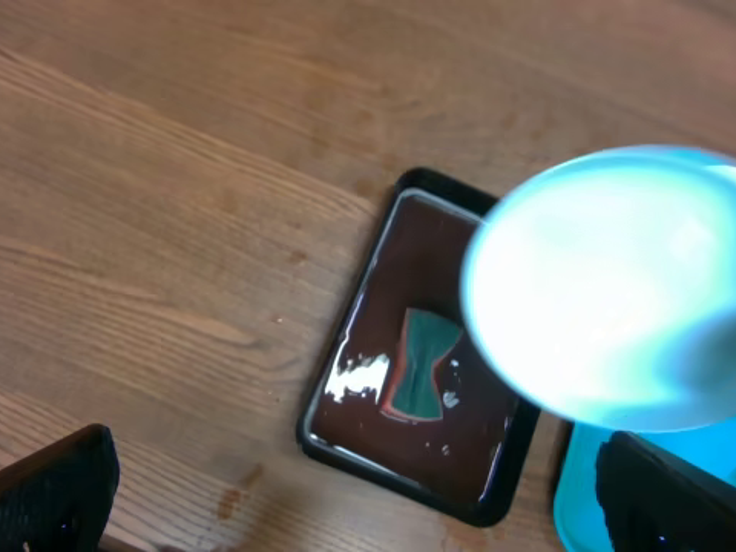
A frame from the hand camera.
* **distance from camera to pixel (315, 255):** 46.7 centimeters
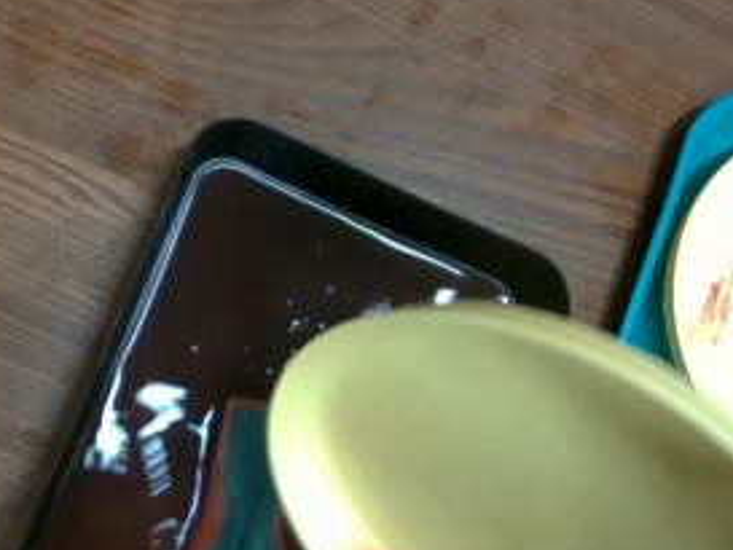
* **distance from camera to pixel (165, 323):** 38.8 centimeters
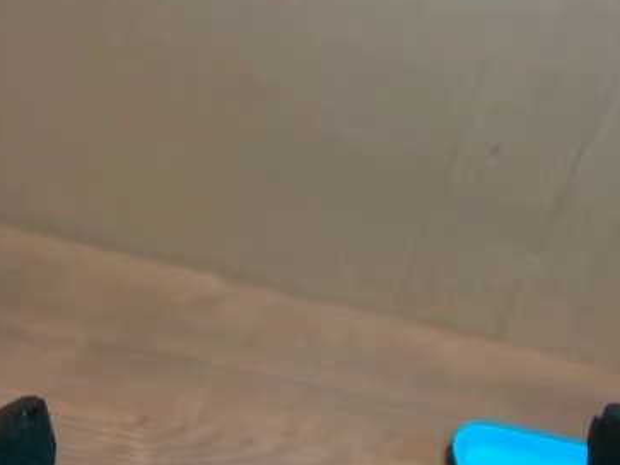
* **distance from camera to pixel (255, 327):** 62.7 centimeters
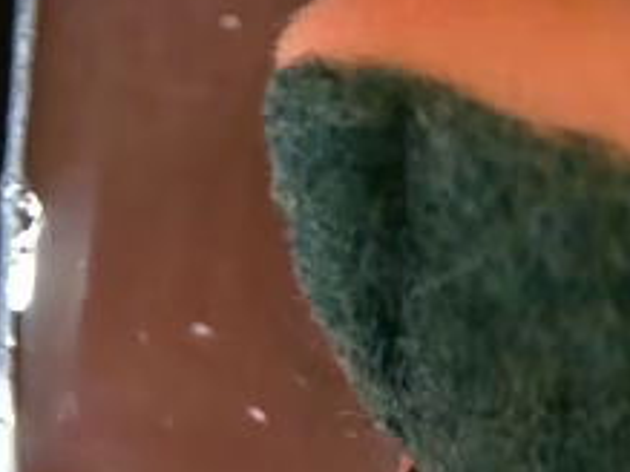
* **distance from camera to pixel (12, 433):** 18.3 centimeters
